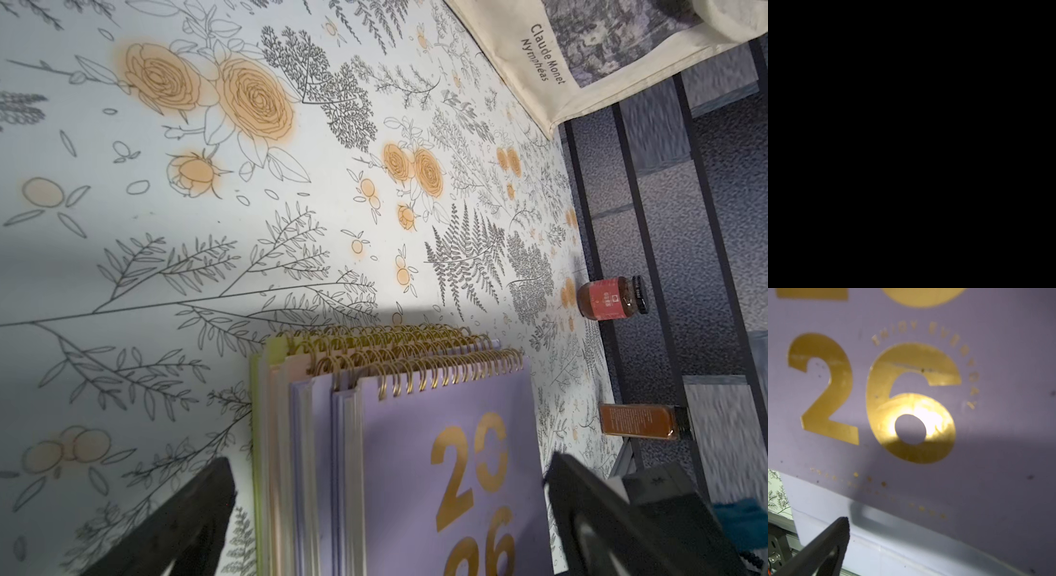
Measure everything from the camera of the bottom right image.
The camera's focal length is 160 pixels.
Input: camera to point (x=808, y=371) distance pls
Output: About 3.1 inches.
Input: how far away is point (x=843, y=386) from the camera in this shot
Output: About 2.9 inches.
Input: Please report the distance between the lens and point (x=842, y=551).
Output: About 3.7 inches.
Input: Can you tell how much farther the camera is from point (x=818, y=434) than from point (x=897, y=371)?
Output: About 1.1 inches.
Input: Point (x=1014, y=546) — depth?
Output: About 2.9 inches.
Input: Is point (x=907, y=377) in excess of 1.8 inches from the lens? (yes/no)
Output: Yes.
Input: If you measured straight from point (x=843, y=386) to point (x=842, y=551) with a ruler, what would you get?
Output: About 3.3 inches.
